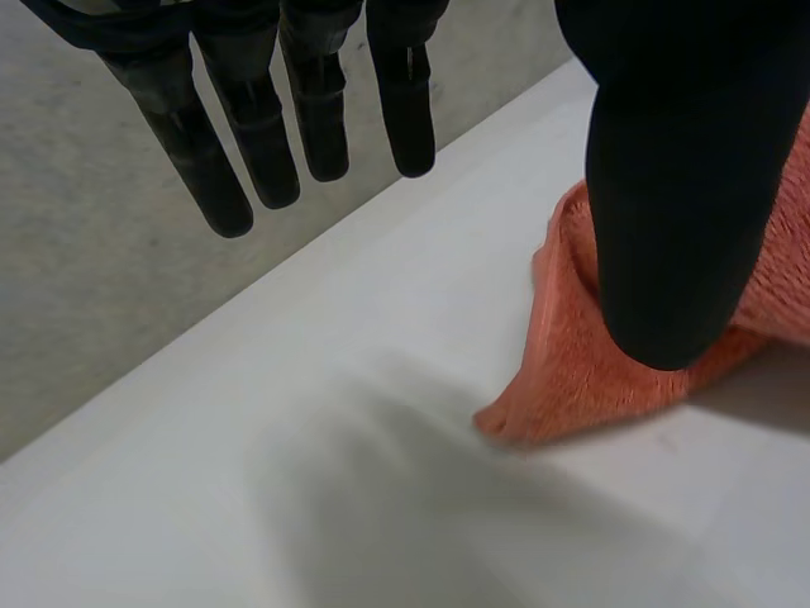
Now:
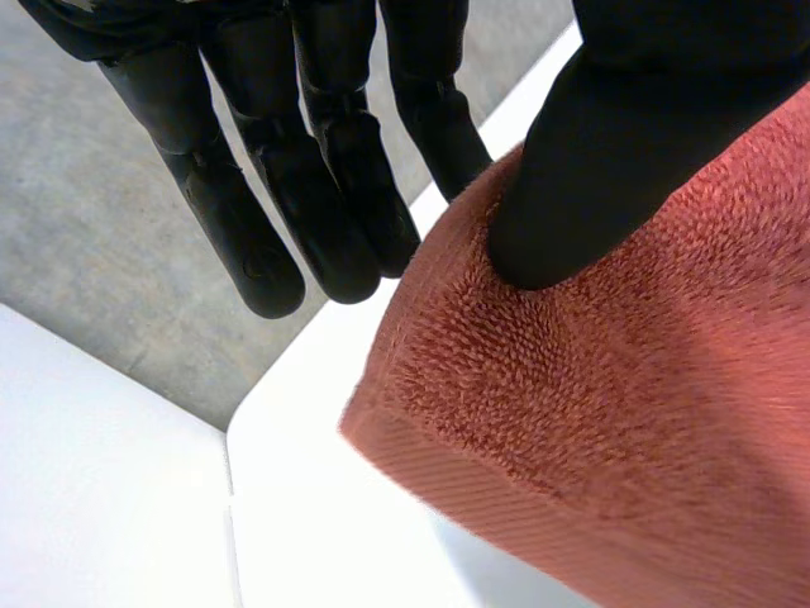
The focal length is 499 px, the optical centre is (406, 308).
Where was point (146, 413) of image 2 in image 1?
out of view
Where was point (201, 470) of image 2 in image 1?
out of view
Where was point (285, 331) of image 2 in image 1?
[35, 419]
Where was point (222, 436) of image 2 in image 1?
out of view
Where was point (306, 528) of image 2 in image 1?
out of view
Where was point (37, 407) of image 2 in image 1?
out of view
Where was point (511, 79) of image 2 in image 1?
[378, 184]
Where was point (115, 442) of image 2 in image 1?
out of view
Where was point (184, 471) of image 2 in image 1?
out of view
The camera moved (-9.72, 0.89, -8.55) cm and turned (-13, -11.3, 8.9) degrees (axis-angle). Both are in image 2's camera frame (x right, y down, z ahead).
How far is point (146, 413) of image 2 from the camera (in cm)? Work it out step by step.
In image 1: out of view, so can't triangulate
Estimated depth ≈ 55.3 cm
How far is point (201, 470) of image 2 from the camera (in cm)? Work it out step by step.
In image 1: out of view, so can't triangulate
Estimated depth ≈ 53.0 cm
